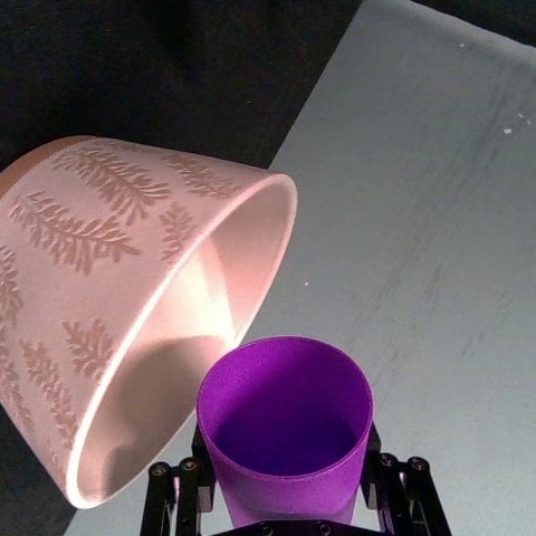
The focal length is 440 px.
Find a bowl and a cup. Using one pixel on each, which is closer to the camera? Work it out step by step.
Bowl: pixel (66, 290), depth ≈ 11.0 cm
Cup: pixel (286, 418), depth ≈ 16.0 cm
Depths: 11.0 < 16.0
Closer to the camera: bowl
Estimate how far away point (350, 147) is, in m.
0.651
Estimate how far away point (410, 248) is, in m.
0.622
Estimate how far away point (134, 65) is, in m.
0.169
